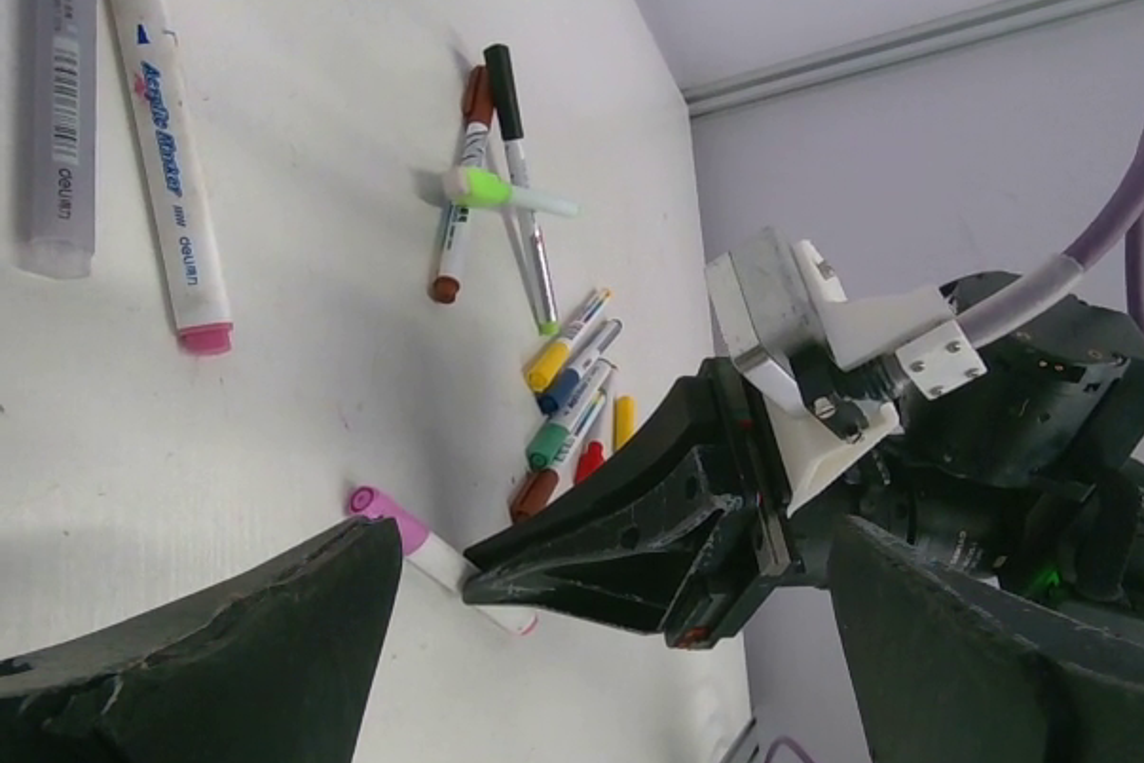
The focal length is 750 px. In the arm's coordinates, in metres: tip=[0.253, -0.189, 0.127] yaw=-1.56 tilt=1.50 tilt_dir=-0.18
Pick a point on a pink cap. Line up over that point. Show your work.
Pink cap: at (369, 496)
Spot straight below the gripper: (193, 584)
Error right in the image ≈ 0.051 m
Error up in the image ≈ 0.044 m
Image right, in the arm's axes = (cos(yaw), sin(yaw)) = (cos(-1.56), sin(-1.56)) = (0.011, -1.000)
Image up, in the arm's axes = (-sin(yaw), cos(yaw)) = (1.000, 0.011)
Move = error right × image right + error up × image up = 0.051 × (0.011, -1.000) + 0.044 × (1.000, 0.011) = (0.045, -0.051) m
New position = tip + move = (0.253, -0.189) + (0.045, -0.051) = (0.298, -0.240) m
Length of the move = √(0.045² + (-0.051)²) = 0.068 m
Already lined up (within 0.02 m)? 0.068 ≥ 0.02, so no
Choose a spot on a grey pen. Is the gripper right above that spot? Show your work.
Grey pen: at (61, 221)
Spot straight below the gripper: (193, 584)
Error right in the image ≈ -0.064 m
Error up in the image ≈ 0.060 m
Image right, in the arm's axes = (cos(yaw), sin(yaw)) = (cos(-1.56), sin(-1.56)) = (0.011, -1.000)
Image up, in the arm's axes = (-sin(yaw), cos(yaw)) = (1.000, 0.011)
Move = error right × image right + error up × image up = -0.064 × (0.011, -1.000) + 0.060 × (1.000, 0.011) = (0.059, 0.065) m
New position = tip + move = (0.253, -0.189) + (0.059, 0.065) = (0.312, -0.124) m
Length of the move = √(0.059² + 0.065²) = 0.088 m
Lined up (within 0.02 m)? 0.088 ≥ 0.02, so no
